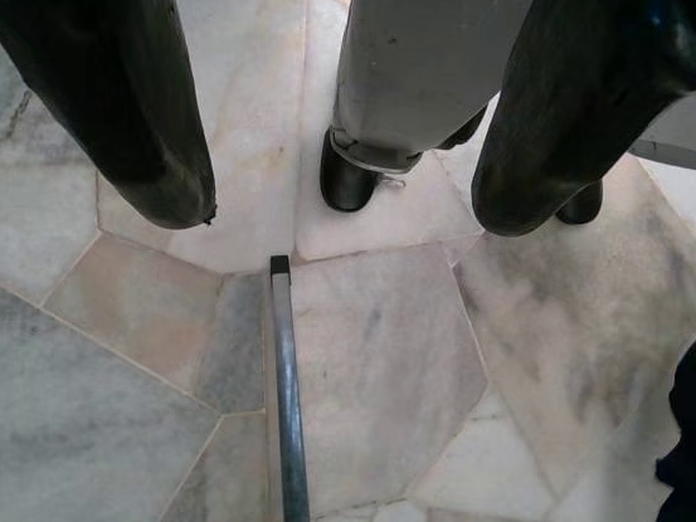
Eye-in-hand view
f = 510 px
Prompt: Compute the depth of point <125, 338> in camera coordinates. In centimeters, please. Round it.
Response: Roughly 61 centimeters.

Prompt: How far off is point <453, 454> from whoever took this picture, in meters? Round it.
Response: I'd estimate 0.68 meters.

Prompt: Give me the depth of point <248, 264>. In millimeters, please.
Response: Point <248, 264> sits about 645 millimeters away.

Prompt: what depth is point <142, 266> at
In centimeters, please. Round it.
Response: Point <142, 266> sits about 61 centimeters away.

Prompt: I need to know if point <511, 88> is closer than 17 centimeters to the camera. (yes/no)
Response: Yes

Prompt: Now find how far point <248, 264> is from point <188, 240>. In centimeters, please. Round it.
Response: That's roughly 8 centimeters.

